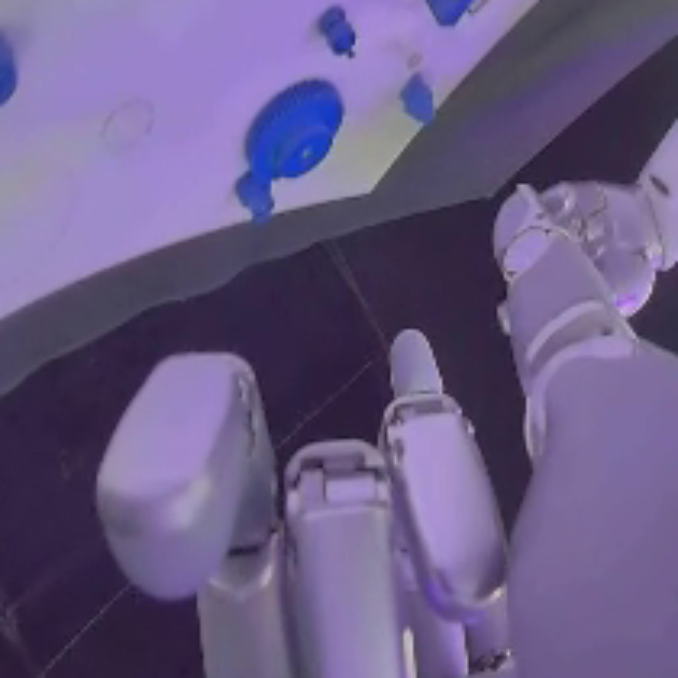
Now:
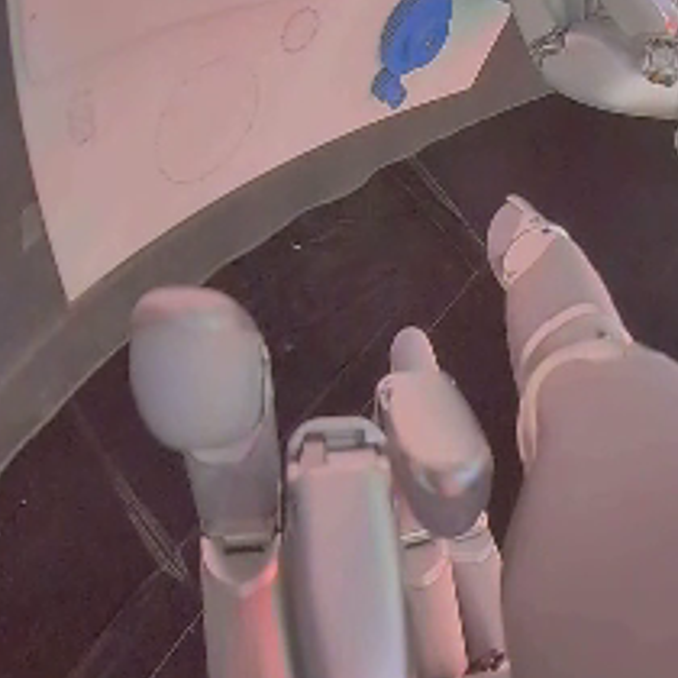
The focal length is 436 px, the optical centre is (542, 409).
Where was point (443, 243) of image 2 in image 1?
[336, 328]
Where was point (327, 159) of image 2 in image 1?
[179, 259]
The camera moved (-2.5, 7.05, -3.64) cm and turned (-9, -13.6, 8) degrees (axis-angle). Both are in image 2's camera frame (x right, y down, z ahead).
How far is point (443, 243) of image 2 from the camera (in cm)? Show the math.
In image 1: (336, 328)
Lens distortion: too large to triangulate
Estimated depth: about 91.5 cm
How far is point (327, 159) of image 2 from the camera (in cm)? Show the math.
In image 1: (179, 259)
Lens distortion: too large to triangulate
Estimated depth: about 29.9 cm
